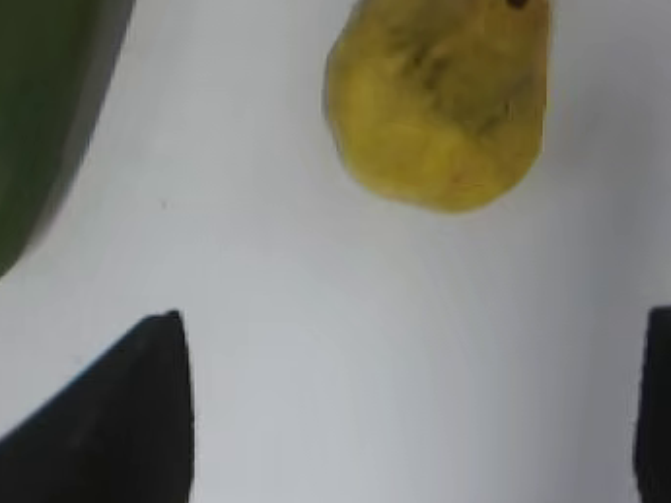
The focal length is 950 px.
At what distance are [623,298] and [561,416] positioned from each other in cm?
4.4

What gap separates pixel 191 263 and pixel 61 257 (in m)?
0.040

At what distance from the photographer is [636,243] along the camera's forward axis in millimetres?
308

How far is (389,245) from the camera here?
31.0 centimetres

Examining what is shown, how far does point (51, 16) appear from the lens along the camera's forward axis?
0.900 ft

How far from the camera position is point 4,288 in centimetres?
31.3

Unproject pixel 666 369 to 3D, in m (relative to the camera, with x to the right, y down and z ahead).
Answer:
(0.038, 0.014, 0.108)

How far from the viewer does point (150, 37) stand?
0.311 meters

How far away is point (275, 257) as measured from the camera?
0.311m

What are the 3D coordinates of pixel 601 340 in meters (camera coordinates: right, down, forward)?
(0.087, 0.029, 0.309)

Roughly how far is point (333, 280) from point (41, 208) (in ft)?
0.296

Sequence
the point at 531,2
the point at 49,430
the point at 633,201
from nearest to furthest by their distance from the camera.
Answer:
the point at 49,430
the point at 531,2
the point at 633,201

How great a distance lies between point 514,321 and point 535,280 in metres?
0.015

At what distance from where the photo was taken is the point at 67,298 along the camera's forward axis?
31.3 centimetres

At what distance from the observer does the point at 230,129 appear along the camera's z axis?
1.019ft

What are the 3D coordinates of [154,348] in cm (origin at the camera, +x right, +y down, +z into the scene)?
(-2.0, 1.0, 10.8)

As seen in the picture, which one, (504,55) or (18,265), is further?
(18,265)

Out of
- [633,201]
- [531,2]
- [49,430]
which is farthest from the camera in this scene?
[633,201]

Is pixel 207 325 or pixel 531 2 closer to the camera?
pixel 531 2

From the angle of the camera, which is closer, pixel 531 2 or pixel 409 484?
pixel 531 2

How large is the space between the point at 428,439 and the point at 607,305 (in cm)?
7.3

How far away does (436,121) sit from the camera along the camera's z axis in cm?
24.5

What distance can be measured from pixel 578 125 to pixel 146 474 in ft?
0.772
